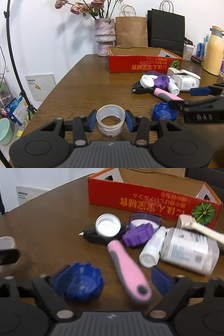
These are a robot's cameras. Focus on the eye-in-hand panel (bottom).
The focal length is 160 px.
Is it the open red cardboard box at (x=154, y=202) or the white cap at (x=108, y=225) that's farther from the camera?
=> The open red cardboard box.
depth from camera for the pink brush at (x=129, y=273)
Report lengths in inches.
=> 7.4 inches.
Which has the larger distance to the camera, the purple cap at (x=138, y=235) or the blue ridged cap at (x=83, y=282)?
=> The purple cap.
